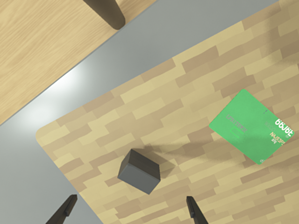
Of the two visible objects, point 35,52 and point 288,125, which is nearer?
point 288,125

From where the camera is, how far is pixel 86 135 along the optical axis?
0.606 ft

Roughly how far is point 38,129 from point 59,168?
53mm

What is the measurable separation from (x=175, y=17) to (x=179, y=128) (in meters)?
0.112

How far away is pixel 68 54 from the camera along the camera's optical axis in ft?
3.079

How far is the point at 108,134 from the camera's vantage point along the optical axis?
184 millimetres

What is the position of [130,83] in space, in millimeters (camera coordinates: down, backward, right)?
(-30, -167, -19)

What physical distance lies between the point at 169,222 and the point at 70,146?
0.170 m

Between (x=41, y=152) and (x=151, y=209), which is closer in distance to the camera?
(x=41, y=152)

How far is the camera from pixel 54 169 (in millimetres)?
199

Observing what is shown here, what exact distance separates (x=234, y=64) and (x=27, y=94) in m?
1.200

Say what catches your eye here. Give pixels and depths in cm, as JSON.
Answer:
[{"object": "card", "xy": [250, 127], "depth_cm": 18.2}, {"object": "block", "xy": [140, 172], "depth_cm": 16.5}]

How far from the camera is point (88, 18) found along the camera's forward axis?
0.884 meters

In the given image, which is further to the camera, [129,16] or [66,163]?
[129,16]

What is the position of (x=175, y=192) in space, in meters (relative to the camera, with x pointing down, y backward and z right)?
(0.104, -0.209, 0.034)

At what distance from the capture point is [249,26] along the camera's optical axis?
0.152m

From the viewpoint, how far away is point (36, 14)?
2.877ft

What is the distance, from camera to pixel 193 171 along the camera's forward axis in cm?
20.0
